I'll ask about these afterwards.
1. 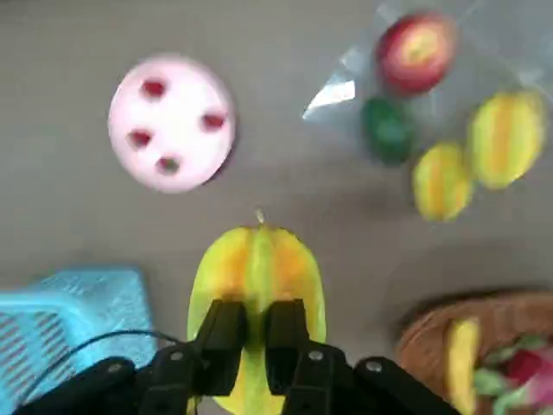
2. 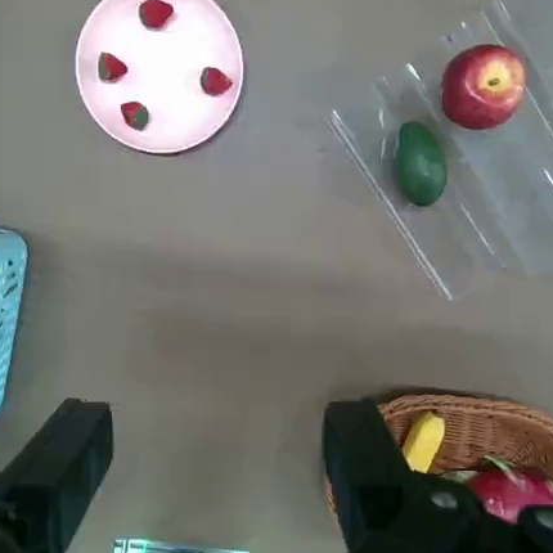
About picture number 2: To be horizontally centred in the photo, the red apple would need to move left.
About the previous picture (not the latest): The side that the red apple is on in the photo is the right.
